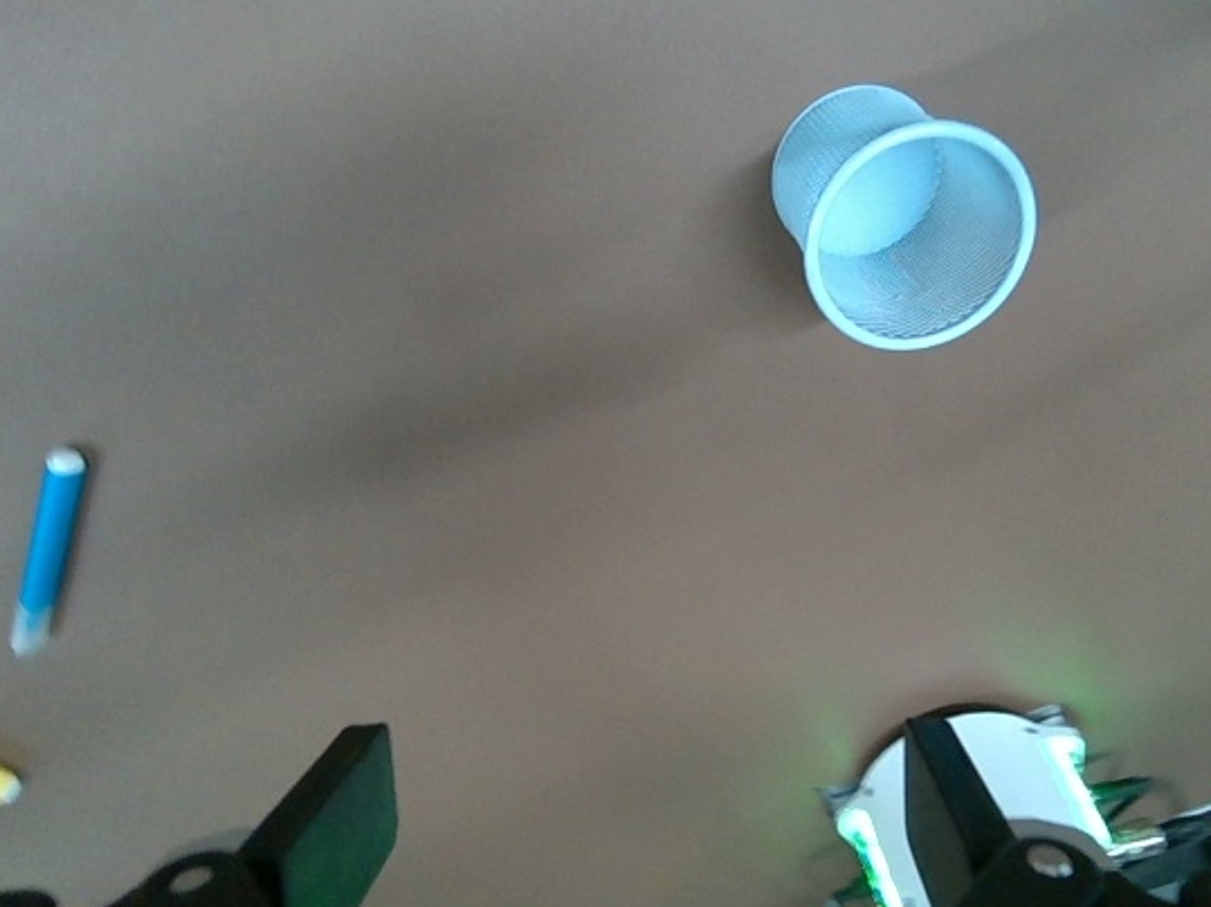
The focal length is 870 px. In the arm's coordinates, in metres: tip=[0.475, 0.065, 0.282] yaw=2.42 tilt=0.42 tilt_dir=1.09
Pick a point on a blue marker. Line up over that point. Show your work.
Blue marker: at (64, 477)
Where the gripper would land: (612, 247)
Gap right in the picture ≈ -0.273 m
Gap up in the picture ≈ -0.098 m
Picture right, in the arm's axes = (cos(yaw), sin(yaw)) = (cos(2.42), sin(2.42)) = (-0.751, 0.661)
Picture up, in the arm's axes = (-sin(yaw), cos(yaw)) = (-0.661, -0.751)
Move = gap right × picture right + gap up × picture up = -0.273 × (-0.751, 0.661) + (-0.098) × (-0.661, -0.751) = (0.270, -0.107) m
New position = tip + move = (0.475, 0.065) + (0.270, -0.107) = (0.745, -0.042) m
Distance to move = √(0.270² + (-0.107)²) = 0.290 m
Lined up before moving (within 0.02 m)? 0.290 ≥ 0.02, so no
